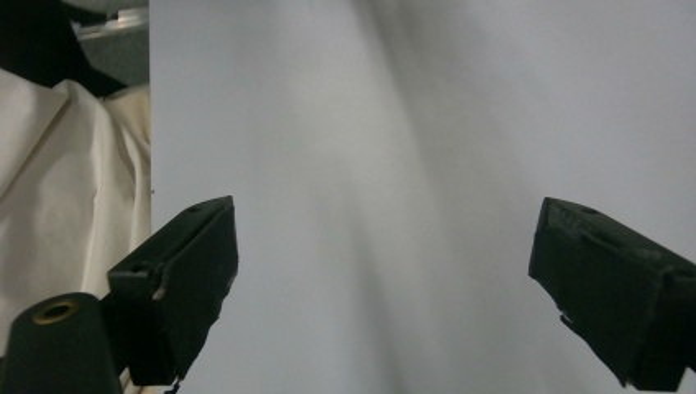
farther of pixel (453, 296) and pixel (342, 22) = pixel (342, 22)
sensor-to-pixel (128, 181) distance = 28.2cm
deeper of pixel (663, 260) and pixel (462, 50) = pixel (462, 50)
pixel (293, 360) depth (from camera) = 19.3cm
